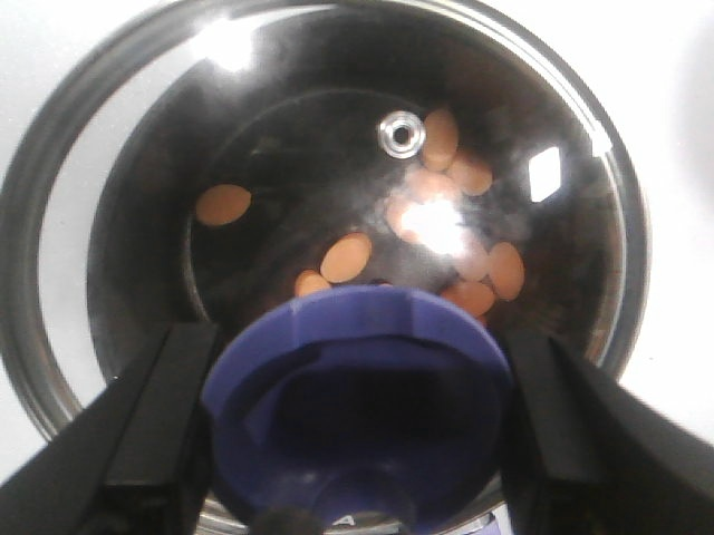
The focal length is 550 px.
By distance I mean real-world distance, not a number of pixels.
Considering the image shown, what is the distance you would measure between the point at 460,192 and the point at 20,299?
0.18 m

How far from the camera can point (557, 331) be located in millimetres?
210

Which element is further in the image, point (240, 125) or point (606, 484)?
point (240, 125)

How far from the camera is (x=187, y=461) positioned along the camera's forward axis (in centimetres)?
8.0

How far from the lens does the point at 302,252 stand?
0.828ft

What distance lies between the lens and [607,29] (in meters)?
0.26

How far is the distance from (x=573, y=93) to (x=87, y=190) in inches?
7.95

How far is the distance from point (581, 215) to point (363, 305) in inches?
5.09

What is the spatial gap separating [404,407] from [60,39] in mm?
220

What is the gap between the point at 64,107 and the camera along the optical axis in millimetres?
153

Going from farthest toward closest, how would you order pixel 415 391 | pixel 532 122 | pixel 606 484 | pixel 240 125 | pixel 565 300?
pixel 240 125 > pixel 565 300 > pixel 532 122 > pixel 415 391 > pixel 606 484

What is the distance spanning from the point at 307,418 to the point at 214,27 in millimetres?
116

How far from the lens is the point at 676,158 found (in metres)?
0.27

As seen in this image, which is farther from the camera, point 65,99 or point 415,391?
point 65,99

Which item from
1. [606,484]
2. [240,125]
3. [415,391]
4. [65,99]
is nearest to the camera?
[606,484]

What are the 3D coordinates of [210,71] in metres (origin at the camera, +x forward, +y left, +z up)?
(0.188, 0.050, 0.058)

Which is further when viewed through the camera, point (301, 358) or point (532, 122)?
point (532, 122)

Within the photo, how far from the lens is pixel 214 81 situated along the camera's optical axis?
0.20m

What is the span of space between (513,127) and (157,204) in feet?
0.46

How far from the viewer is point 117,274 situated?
0.601ft

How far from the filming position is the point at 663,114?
0.27 metres

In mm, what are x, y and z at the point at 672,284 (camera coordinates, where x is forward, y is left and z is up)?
(277, -158, -21)

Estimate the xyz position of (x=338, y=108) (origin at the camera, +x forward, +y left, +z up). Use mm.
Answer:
(244, 9, 60)
